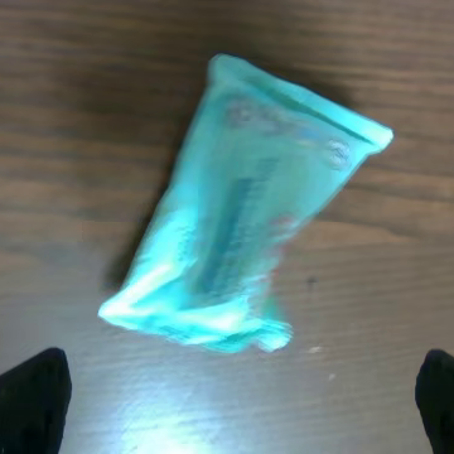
Operator: fingertips—the Oreo packet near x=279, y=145 distance? No need to be exact.
Robot: 10 cm
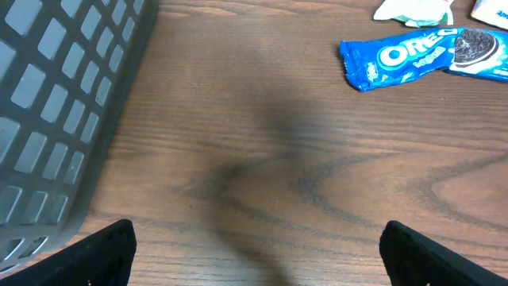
Operator: fingertips—the blue pack distance? No need to be exact.
Robot: 25 cm
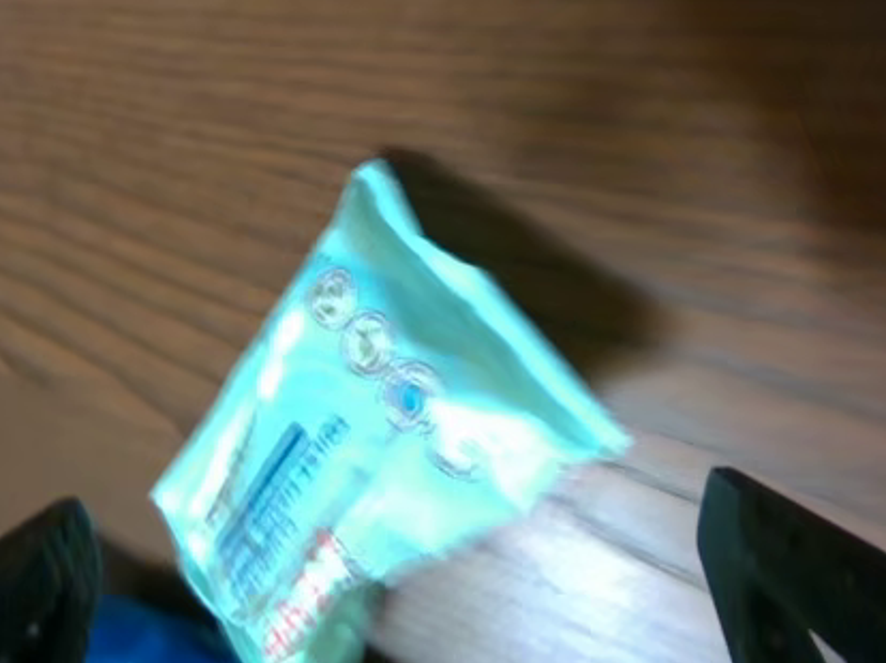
Operator: fingertips—the mint-green pouch distance? No need to be exact.
Robot: 5 cm
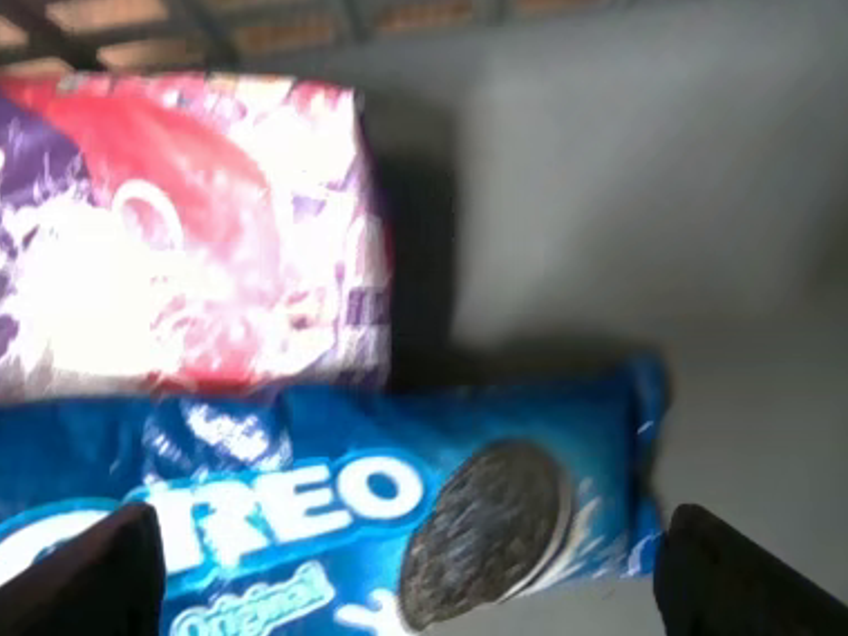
Operator: fingertips—the Oreo packet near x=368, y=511 distance? No need to be exact.
Robot: 6 cm
